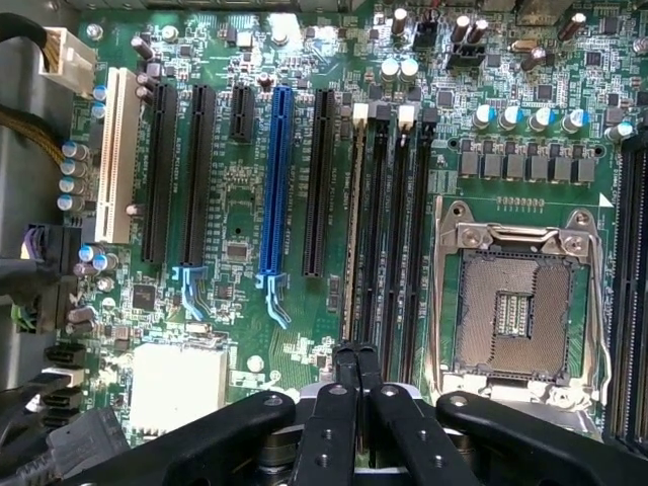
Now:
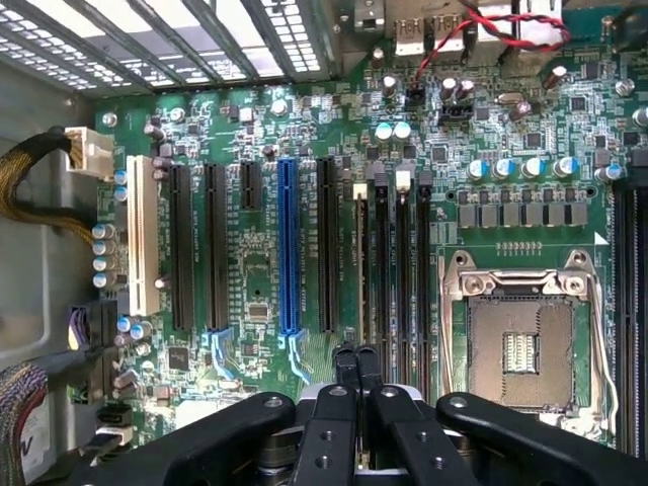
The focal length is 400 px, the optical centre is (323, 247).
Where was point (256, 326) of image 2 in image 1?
[233, 267]
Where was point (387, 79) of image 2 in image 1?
[398, 12]
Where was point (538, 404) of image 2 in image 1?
[527, 370]
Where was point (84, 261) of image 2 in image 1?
[49, 182]
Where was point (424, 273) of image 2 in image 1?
[419, 223]
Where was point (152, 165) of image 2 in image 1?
[136, 81]
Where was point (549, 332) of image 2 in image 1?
[544, 294]
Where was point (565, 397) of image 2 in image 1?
[556, 364]
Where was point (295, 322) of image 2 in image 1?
[276, 264]
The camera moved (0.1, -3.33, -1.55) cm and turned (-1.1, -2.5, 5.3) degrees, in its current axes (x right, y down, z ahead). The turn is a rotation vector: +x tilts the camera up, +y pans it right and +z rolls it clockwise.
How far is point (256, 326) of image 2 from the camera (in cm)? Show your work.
Same point in image 1: (233, 267)
Lens distortion: small
Corrected for the turn = (233, 267) rotated by (1.1, 2.5, -5.3) degrees = (253, 267)
Disparity in y = 267 - 326 = -59 px
Pixels from centre = 267 - 247 = 20 px
Depth = (focal length × move down - pixels from centre × move ahead) / disparity = (400 × (-3.33) - 20 × (-1.55)) / (-59) = (-1332 - (-31)) / (-59) = -1301 / (-59) = 22.1 cm
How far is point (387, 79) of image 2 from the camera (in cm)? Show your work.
Same point in image 1: (398, 12)
Lens distortion: small
Corrected for the turn = (398, 12) rotated by (1.1, 2.5, -5.3) degrees = (394, -7)
Disparity in y = -7 - 79 = -86 px
Pixels from centre = -7 - 247 = -254 px
Depth = (focal length × move down - pixels from centre × move ahead) / disparity = (400 × (-3.33) - (-254) × (-1.55)) / (-86) = (-1332 - 393.7) / (-86) = -1725.7 / (-86) = 20.1 cm
